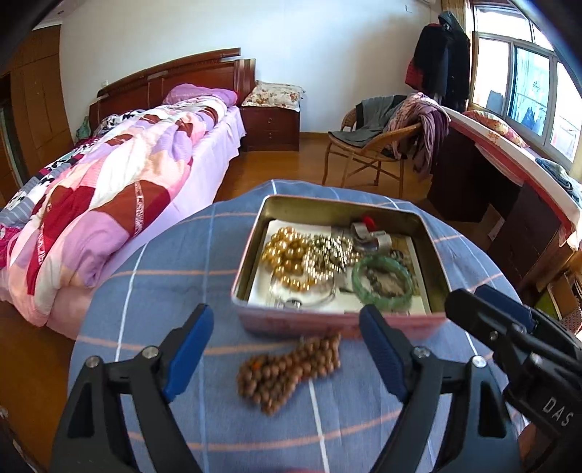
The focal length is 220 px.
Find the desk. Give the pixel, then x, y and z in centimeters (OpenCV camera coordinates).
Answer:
(175,262), at (-12.7, 1.7, 23.9)

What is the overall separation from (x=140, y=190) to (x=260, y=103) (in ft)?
5.250

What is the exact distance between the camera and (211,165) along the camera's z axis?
1056 millimetres

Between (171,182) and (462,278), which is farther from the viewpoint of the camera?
(171,182)

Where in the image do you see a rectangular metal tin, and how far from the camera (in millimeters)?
[340,322], 163 millimeters

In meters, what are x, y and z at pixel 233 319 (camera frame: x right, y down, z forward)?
(-0.048, 0.068, 0.202)

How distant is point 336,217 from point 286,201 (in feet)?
0.222

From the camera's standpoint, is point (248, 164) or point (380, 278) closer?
point (380, 278)

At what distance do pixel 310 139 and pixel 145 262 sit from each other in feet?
7.742

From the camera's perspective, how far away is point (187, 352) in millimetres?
77

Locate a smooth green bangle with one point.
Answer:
(384, 286)

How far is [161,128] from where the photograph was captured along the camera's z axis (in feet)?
2.315

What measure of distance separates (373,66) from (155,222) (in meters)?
2.437

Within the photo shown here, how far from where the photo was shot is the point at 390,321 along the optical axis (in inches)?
6.16

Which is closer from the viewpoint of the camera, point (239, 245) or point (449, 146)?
point (239, 245)

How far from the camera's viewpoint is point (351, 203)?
0.841 feet

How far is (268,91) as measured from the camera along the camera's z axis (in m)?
1.626

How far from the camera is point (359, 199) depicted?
327 millimetres

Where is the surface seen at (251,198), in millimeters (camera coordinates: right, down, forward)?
(-48, -74, 325)

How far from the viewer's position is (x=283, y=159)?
1.830 m
